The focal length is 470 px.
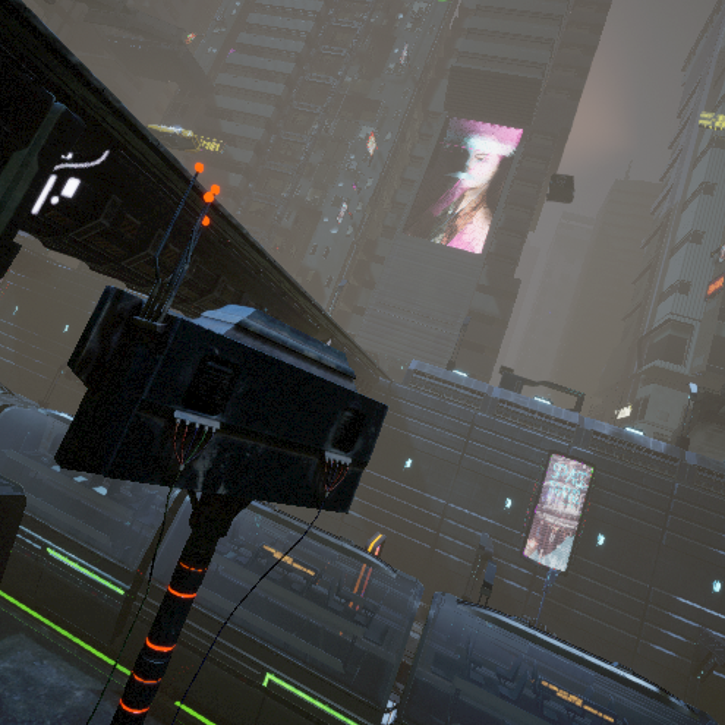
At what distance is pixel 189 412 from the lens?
147 inches

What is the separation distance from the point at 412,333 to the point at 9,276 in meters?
36.0

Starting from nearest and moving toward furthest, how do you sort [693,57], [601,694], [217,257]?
[217,257] → [601,694] → [693,57]

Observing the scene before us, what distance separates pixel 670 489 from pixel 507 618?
64.5 ft

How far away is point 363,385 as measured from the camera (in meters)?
30.1

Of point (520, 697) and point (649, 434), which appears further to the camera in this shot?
point (649, 434)

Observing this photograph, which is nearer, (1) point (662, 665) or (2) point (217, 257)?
(2) point (217, 257)

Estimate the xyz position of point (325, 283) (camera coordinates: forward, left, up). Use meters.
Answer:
(48.86, 3.81, 8.45)

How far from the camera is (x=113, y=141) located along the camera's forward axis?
8.41 metres

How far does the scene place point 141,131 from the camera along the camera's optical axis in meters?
7.29

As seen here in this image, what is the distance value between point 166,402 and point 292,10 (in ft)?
217

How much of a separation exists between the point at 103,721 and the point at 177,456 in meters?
14.8

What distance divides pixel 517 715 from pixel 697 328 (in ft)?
155

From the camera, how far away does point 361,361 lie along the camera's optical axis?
2686cm

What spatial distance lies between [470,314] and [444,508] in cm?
2254

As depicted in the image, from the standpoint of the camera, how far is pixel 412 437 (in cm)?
3147

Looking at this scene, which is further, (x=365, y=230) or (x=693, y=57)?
(x=693, y=57)

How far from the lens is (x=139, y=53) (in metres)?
51.6

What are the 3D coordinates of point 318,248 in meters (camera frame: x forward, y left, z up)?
(49.72, 4.69, 12.42)

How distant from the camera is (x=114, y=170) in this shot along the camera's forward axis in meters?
8.11

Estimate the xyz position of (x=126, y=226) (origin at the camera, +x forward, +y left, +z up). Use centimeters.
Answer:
(905, 457, 267)

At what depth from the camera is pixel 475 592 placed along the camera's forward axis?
2877 cm

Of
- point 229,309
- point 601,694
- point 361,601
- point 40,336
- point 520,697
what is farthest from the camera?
point 40,336
